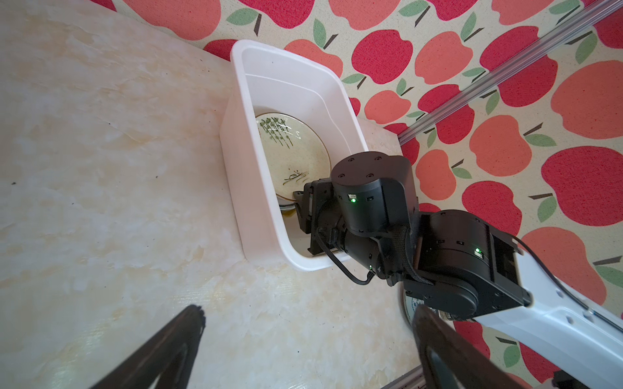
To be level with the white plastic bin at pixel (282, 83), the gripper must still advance 0.396 metres.
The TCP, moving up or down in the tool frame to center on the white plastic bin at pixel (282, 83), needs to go 0.073 metres up.
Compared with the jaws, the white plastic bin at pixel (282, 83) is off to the left.
